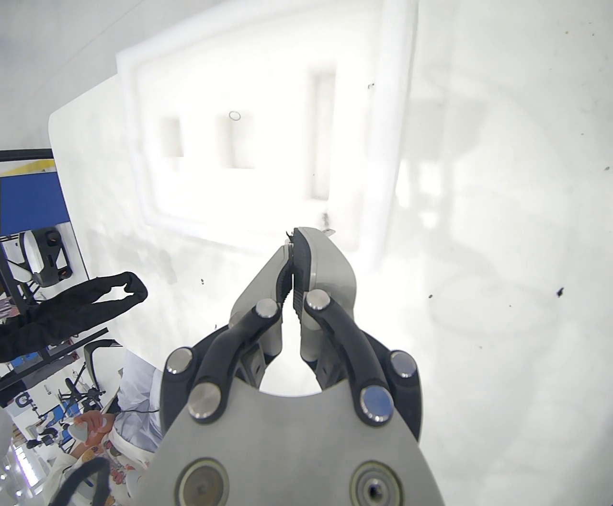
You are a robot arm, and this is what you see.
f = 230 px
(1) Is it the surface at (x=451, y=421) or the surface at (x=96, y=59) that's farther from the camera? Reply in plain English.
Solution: I'd go with the surface at (x=96, y=59).
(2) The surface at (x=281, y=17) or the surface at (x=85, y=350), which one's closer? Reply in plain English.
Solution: Closer: the surface at (x=281, y=17)
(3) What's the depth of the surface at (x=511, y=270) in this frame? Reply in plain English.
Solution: Around 16.3 cm.
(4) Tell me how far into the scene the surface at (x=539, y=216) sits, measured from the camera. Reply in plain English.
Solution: It's 14.5 cm away.
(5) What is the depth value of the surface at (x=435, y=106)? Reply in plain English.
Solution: Depth: 15.7 cm.
